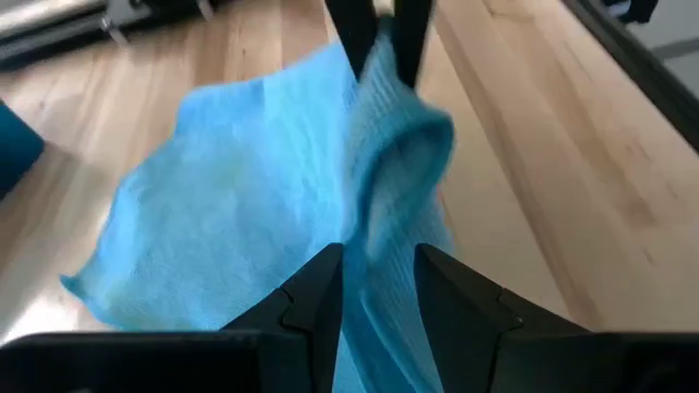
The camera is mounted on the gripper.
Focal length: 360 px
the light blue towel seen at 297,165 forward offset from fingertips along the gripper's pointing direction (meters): 0.13
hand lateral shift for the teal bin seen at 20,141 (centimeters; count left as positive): 30
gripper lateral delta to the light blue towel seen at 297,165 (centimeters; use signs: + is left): 5
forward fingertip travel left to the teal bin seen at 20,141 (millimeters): 209
